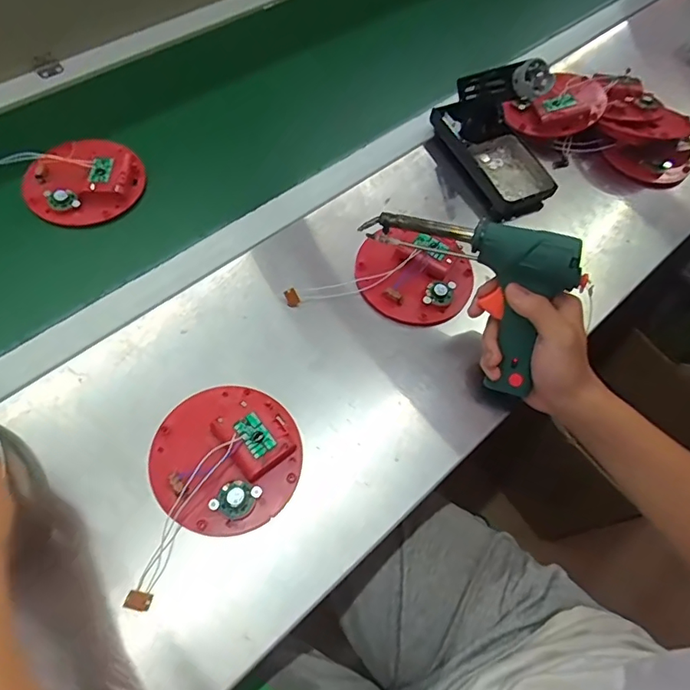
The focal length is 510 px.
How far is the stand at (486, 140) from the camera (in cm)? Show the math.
Edge pixels: (499, 66), (499, 221)
Real span: about 17.3 cm
Span in pixels = 221 - 66 = 155 px
Distance from the camera = focal length * real span / span in pixels = 510 * 17.3 / 155 = 56.9 cm
